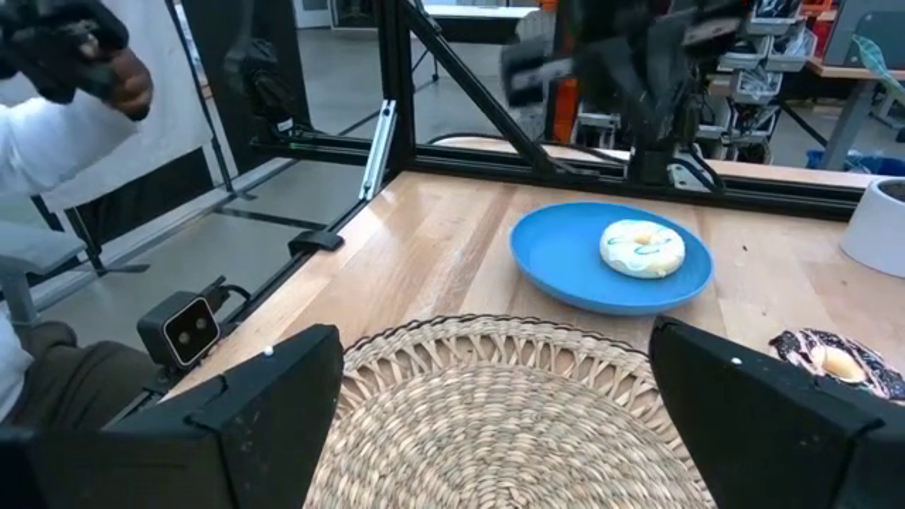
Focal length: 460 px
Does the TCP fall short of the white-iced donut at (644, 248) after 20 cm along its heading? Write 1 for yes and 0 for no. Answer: 1
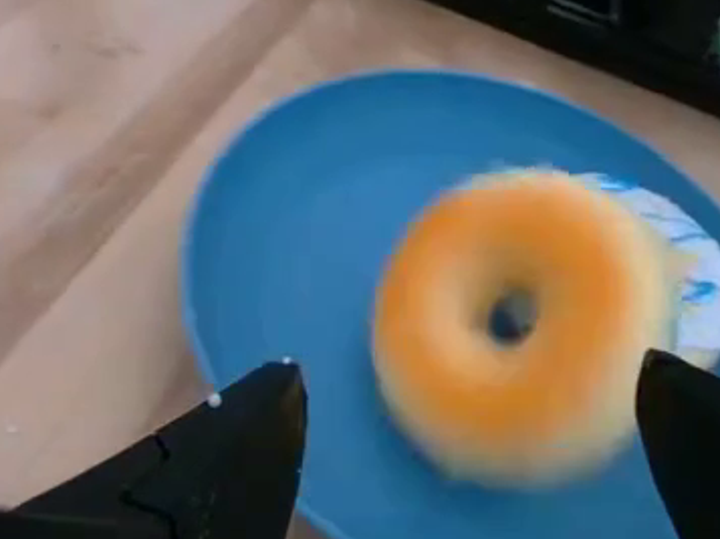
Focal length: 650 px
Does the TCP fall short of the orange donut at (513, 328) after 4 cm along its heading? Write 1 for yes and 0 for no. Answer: 1
